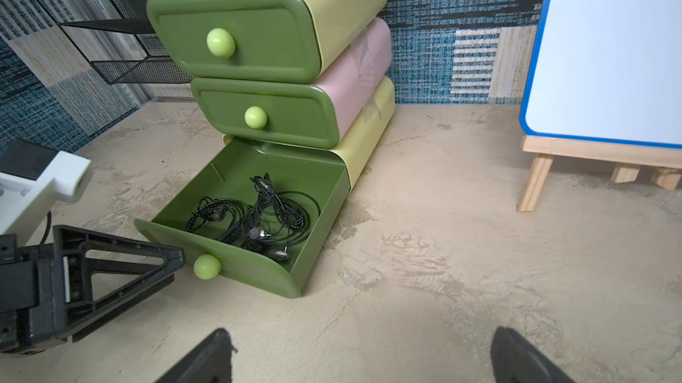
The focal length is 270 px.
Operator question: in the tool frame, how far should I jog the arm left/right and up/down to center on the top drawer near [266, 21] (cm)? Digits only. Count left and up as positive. 8.7, 10.5
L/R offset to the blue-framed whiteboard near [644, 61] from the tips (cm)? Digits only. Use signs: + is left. -23.6
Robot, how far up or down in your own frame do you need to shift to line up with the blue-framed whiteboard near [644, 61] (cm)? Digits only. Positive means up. 7.6
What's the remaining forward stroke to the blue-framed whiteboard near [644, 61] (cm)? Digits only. 19.1
